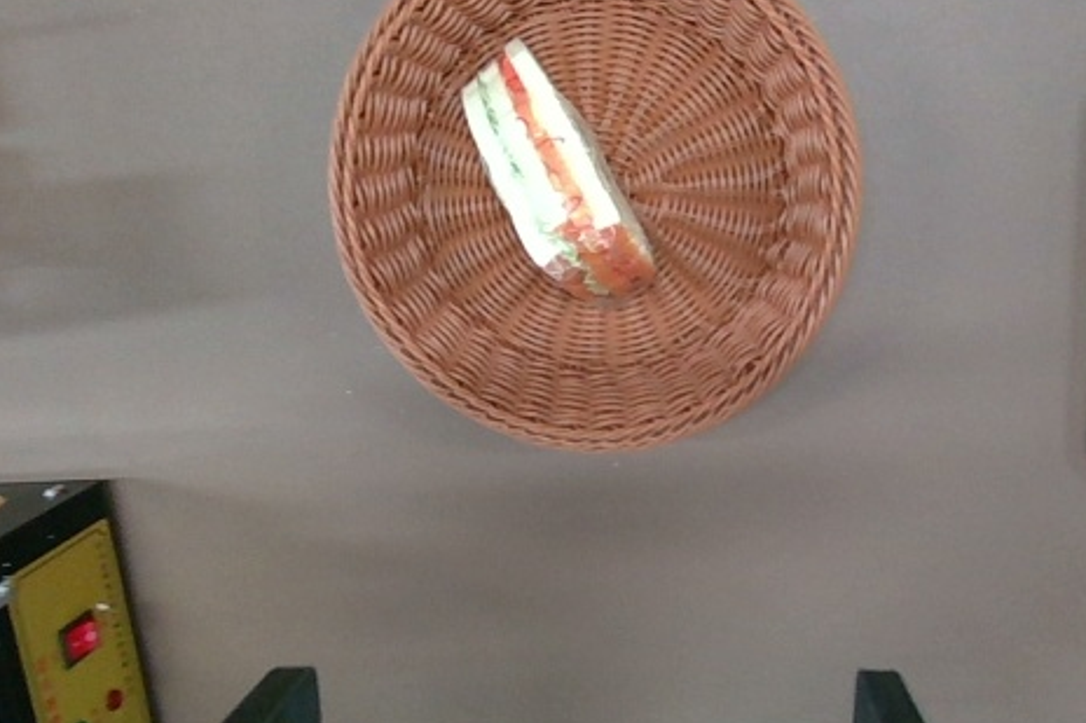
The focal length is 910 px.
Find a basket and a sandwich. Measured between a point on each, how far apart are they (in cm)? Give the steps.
Basket: at (773, 286), depth: about 53.7 cm
Sandwich: at (555, 171), depth: about 44.8 cm
Gap in the image plane: about 12.7 cm
Depth gap = 53.7 - 44.8 = 8.9 cm
Distance = sqrt(gap in the image plane^2 + depth gap^2) = sqrt(12.7^2 + 8.9^2) = 15.5 cm
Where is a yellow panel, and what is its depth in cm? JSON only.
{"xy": [71, 663], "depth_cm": 54.6}
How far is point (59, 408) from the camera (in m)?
0.586
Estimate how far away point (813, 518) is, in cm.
60.0
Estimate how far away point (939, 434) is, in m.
0.585
